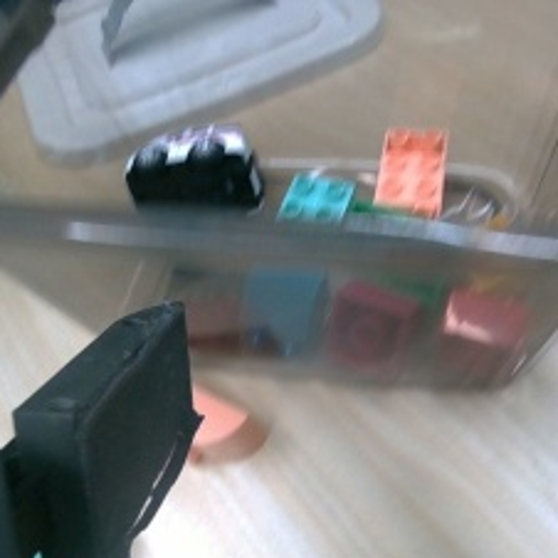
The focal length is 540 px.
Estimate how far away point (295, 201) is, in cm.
25.7
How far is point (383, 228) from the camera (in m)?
0.12
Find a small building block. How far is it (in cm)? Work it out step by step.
Position in the image: (411, 176)
Edges: (380, 171), (444, 175)
Size in the image = √((444 - 380)² + (175 - 171)²) = 64 px
True size ≈ 3.1 cm
Depth = focal length × true size / size in the image = 540 × 3.1 / 64 = 26.2 cm
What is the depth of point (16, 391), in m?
0.25
